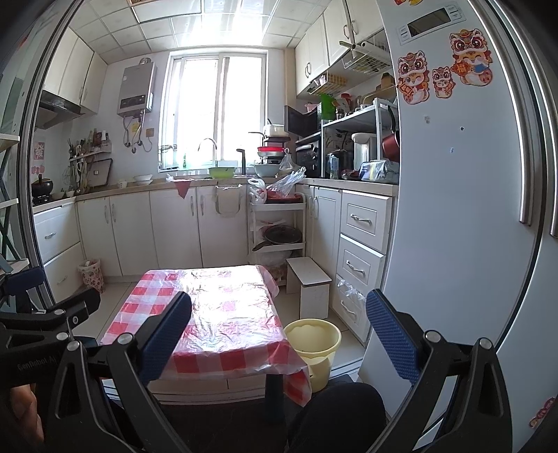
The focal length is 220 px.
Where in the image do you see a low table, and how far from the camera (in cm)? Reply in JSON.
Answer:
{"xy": [223, 314], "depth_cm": 57.0}

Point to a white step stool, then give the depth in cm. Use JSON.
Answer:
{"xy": [309, 275], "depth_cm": 118.2}

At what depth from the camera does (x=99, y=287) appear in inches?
47.86

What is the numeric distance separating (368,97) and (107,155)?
236.8 centimetres

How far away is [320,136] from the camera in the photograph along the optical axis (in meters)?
1.49

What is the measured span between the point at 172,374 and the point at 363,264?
809mm

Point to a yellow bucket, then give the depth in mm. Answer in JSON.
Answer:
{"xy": [312, 334], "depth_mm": 795}

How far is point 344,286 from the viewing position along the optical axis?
101.2 centimetres

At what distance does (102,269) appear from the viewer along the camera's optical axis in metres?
1.33

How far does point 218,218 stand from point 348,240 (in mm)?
956

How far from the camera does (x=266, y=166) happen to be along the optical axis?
1.54 metres

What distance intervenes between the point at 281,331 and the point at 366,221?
0.56 m

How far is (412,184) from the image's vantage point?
17.12 inches

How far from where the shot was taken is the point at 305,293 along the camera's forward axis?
1.11 m

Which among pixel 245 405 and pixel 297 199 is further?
pixel 297 199

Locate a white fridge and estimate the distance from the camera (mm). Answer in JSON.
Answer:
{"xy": [453, 208], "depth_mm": 324}

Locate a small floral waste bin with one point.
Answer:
[92, 274]

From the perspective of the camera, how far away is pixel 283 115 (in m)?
1.96

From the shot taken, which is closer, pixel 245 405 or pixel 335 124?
pixel 245 405

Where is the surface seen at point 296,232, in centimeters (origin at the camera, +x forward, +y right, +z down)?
(154.9, 12.7, -0.6)

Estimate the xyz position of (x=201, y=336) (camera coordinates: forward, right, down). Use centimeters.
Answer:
(46.4, -19.2, 25.7)

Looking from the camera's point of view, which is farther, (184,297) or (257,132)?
(257,132)
